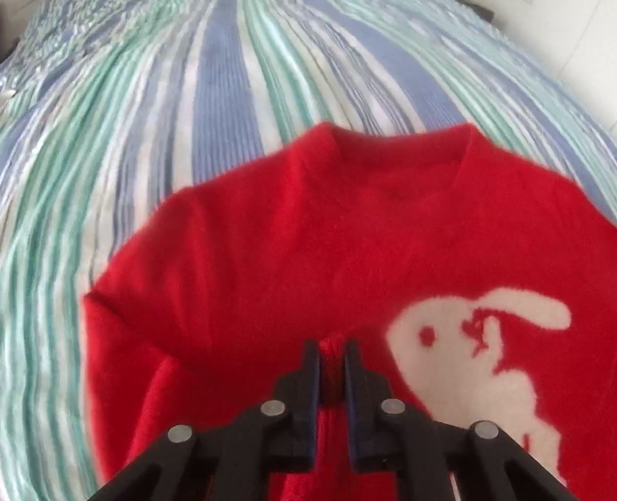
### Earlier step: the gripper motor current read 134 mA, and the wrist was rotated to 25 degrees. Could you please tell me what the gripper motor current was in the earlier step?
134 mA

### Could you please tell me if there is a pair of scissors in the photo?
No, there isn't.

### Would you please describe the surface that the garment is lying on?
It is lying on a striped cloth in blue, green and white.

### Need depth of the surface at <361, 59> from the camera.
Its depth is about 30.5 cm.

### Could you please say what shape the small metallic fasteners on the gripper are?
Round.

